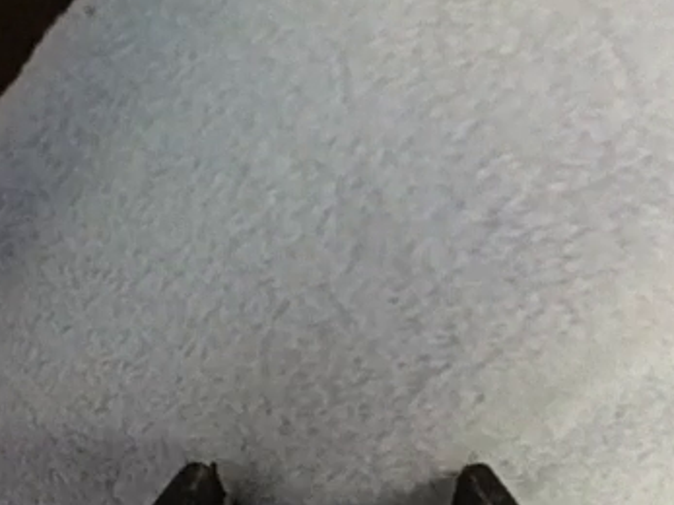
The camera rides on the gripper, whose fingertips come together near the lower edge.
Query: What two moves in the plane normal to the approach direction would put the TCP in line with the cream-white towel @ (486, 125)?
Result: Right by 0.9 in, up by 2.1 in.
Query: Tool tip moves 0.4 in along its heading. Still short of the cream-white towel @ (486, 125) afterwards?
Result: Yep.
